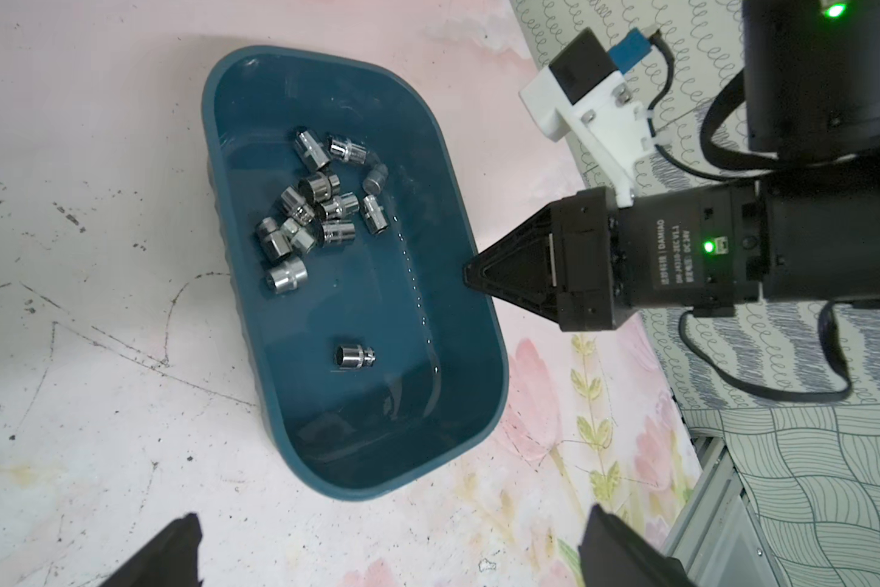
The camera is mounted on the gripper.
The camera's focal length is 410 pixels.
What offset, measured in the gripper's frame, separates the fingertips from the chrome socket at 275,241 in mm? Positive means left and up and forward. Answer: [78, 4, 197]
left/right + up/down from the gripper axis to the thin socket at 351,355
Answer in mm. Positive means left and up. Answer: [29, -67]
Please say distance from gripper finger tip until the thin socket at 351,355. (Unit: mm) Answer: 192
